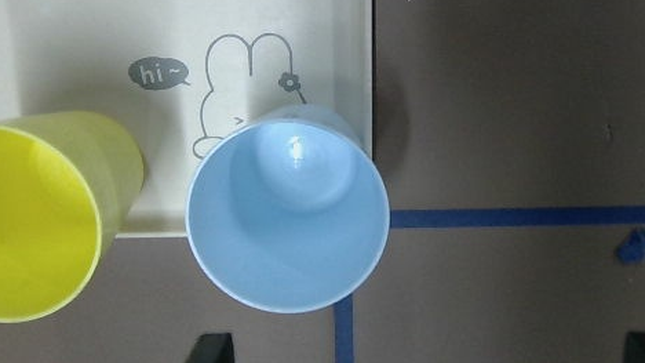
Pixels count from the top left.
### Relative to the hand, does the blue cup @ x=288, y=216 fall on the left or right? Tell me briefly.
I'm going with left.

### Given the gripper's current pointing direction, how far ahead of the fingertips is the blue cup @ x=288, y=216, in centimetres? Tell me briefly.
Still 15.2 cm.

